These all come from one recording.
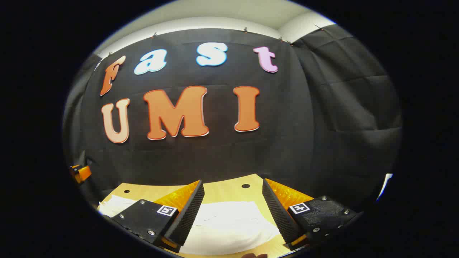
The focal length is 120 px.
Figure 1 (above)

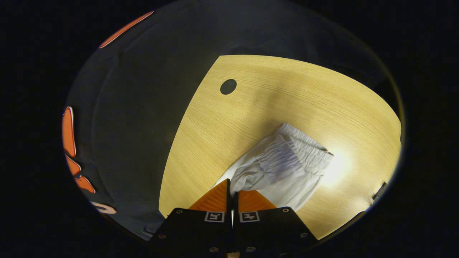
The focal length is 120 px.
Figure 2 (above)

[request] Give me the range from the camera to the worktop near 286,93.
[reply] About 21.6 cm
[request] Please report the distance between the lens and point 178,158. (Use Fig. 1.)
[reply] About 64.8 cm
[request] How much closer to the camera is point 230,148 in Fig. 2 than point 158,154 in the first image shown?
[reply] 33.2 cm
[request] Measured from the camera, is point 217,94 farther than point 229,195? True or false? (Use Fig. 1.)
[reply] True
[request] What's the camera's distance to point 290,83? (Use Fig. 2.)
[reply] About 21.4 cm
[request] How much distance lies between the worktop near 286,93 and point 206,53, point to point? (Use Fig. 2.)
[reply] About 33.0 cm
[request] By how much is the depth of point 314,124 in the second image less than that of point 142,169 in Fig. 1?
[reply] 39.4 cm
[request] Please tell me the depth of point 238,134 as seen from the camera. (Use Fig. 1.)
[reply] About 74.9 cm
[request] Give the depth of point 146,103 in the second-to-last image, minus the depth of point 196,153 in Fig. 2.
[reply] 21.0 cm
